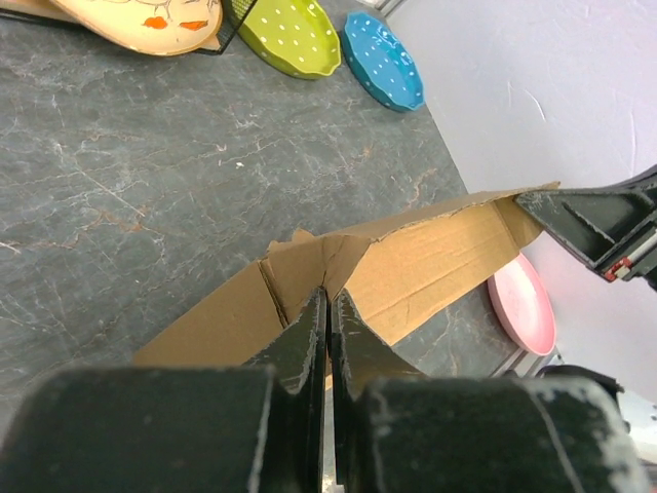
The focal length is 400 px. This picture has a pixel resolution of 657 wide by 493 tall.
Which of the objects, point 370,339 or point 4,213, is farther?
point 4,213

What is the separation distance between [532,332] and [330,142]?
1.571 feet

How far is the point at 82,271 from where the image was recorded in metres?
0.284

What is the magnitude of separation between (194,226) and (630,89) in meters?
0.679

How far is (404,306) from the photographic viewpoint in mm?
231

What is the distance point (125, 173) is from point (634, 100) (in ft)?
2.358

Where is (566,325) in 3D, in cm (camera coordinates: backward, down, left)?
(-74.7, 14.4, -43.4)

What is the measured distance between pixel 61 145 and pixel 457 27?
0.731 metres

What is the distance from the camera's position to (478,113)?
2.528 feet

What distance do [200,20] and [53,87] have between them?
0.545ft

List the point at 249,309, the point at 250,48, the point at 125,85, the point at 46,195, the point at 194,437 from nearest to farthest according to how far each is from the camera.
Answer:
the point at 194,437
the point at 249,309
the point at 46,195
the point at 125,85
the point at 250,48

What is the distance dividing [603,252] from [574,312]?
19.42 inches

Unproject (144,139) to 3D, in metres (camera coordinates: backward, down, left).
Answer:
(-0.355, -0.097, 0.169)

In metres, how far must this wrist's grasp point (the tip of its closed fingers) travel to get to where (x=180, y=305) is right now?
0.212

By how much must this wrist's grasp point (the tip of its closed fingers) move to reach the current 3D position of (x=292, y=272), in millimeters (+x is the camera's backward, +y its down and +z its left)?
(-22, -8, 16)

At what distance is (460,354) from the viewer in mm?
552

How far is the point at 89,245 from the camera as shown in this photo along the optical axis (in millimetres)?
293

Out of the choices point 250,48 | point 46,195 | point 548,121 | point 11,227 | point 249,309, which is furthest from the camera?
point 548,121

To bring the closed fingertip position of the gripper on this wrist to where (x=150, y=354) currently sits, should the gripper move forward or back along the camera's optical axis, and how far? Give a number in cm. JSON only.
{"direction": "forward", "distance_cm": 12.2}

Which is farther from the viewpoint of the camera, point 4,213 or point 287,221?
point 287,221

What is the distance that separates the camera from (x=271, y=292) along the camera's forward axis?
184 mm

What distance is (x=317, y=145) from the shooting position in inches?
20.34

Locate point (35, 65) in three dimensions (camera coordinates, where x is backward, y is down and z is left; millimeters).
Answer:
(-315, -145, 237)

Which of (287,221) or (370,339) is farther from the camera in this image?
(287,221)

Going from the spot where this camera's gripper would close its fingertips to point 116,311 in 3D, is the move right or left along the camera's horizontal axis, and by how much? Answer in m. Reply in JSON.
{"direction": "left", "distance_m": 0.156}

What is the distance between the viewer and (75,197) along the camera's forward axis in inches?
11.77

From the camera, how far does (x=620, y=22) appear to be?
61.2 cm
